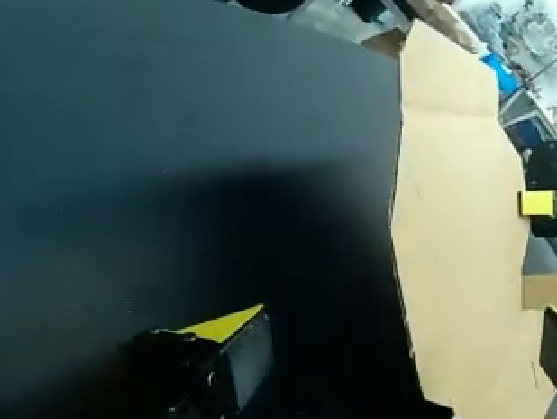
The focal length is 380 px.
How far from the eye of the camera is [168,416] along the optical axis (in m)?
0.066

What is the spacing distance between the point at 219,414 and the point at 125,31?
0.293 m

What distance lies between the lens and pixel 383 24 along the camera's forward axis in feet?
11.368

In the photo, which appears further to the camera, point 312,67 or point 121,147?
point 312,67

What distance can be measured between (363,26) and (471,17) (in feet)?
5.583

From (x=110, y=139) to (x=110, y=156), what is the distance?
0.040 ft

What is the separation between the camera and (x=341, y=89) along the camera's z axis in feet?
1.463

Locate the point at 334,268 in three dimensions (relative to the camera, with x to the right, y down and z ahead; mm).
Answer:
(40, 43, 274)

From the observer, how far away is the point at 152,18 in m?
0.304

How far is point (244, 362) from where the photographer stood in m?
0.100

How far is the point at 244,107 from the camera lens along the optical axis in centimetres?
31.7

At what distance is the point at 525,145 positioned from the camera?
3.300m

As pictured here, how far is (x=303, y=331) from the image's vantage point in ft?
0.743

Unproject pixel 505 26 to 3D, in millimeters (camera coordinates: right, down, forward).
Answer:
(2662, -2305, 3662)

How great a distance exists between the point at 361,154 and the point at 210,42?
194 millimetres

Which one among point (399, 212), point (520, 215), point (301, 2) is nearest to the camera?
point (399, 212)

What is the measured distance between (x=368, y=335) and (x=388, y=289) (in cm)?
5.2

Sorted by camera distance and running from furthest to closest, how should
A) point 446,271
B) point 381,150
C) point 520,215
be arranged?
point 381,150 > point 520,215 > point 446,271

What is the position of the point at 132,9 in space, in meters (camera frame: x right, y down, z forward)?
(-0.146, -0.167, 0.292)

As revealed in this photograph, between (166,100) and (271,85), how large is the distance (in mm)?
127

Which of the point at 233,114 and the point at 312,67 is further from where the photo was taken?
the point at 312,67

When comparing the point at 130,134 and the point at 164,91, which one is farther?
the point at 164,91

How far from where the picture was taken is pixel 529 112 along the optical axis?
11.238ft
